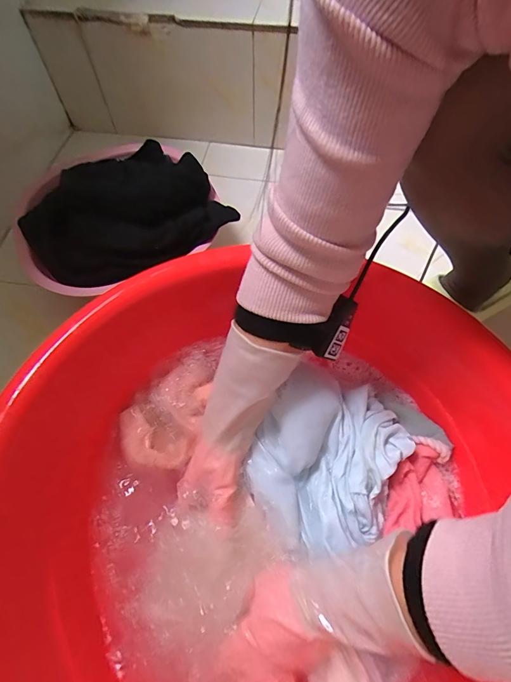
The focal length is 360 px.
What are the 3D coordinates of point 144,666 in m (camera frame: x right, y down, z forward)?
(-0.107, 0.311, 0.341)

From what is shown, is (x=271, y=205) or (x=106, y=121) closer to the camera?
(x=271, y=205)

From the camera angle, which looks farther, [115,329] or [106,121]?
[106,121]

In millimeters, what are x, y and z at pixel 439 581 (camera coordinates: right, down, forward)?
(120, 157, 232)

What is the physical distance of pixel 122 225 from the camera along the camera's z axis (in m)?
0.529

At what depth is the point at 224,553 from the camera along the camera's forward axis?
0.386m

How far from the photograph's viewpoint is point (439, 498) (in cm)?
40.5

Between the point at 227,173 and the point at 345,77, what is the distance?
0.641 metres

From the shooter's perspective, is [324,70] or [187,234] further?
[187,234]

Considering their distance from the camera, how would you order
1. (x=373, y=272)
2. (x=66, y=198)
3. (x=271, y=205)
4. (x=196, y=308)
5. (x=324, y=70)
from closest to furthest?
(x=324, y=70)
(x=271, y=205)
(x=373, y=272)
(x=196, y=308)
(x=66, y=198)

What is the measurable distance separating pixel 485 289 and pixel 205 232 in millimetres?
429

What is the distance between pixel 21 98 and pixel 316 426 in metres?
0.915

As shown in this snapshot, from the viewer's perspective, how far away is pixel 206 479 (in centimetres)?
39.8

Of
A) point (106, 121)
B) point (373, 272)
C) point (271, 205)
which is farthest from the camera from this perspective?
point (106, 121)

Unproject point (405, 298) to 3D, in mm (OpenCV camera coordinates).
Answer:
(164, -46, 390)

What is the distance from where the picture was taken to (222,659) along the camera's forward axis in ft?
1.137

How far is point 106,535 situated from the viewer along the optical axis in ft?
1.336

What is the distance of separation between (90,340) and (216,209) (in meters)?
0.294

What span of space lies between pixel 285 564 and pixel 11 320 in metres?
0.598

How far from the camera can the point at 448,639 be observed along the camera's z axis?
220 mm

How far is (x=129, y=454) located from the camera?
1.427 ft

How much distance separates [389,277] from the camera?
1.297 ft

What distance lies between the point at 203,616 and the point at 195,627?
1.1 centimetres
